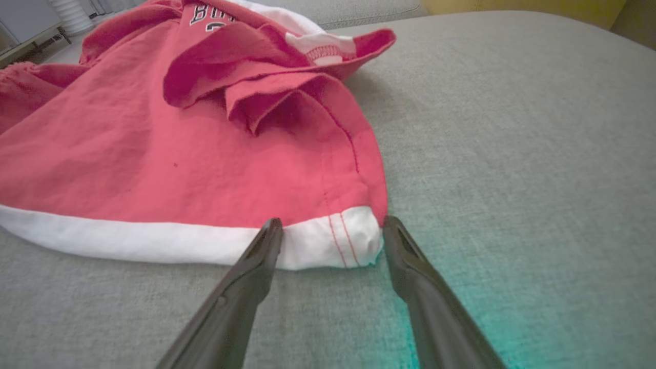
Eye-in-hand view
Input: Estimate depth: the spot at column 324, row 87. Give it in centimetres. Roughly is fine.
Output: 13 cm
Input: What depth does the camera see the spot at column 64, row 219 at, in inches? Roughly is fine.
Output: 5 in
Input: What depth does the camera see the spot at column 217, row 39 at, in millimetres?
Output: 134 mm
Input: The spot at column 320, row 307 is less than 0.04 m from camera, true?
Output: no
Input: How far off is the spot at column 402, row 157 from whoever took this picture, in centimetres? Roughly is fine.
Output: 13 cm
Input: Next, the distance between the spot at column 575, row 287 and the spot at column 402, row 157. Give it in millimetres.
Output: 88 mm
